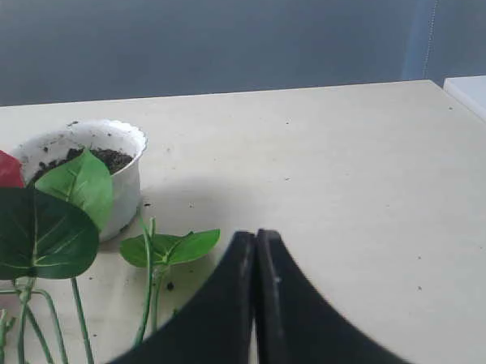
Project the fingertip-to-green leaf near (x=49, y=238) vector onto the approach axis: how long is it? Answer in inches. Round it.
4 inches
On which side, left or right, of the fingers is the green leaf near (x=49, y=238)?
Left
